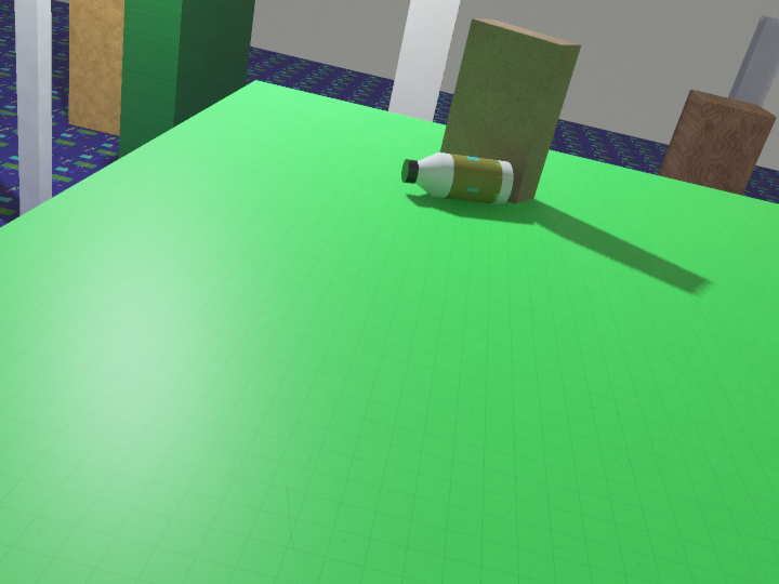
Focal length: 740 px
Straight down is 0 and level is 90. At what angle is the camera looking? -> 63 deg
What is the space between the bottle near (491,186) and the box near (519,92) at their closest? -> 5 millimetres
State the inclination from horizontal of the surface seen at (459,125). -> 90 deg
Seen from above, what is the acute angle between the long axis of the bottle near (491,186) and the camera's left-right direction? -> 13 deg
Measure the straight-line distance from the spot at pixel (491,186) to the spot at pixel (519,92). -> 129 millimetres
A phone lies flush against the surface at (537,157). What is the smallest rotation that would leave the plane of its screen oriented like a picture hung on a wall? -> 0 deg
